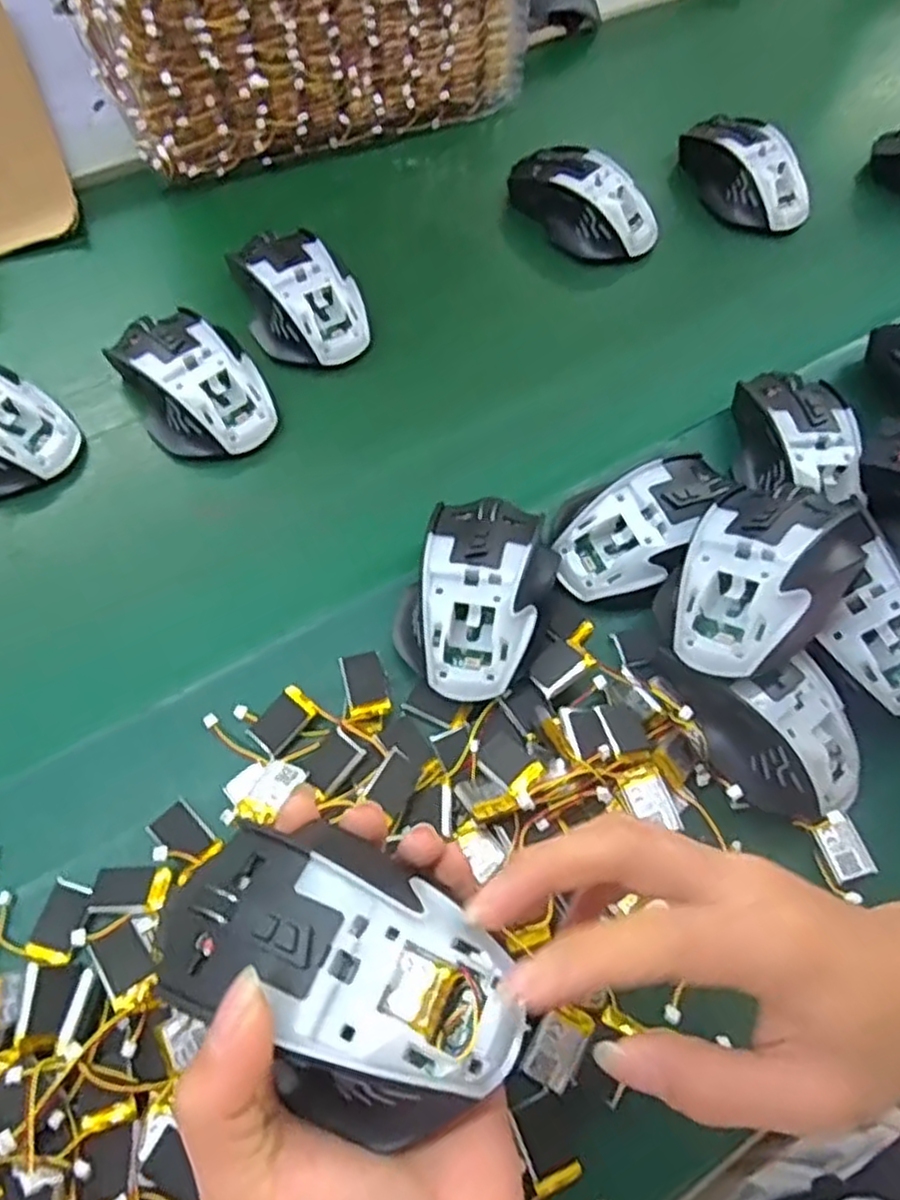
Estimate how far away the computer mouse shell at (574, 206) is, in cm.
55.4
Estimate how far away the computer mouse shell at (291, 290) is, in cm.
49.5
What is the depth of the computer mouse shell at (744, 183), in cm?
57.9
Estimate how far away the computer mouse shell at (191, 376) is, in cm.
46.2
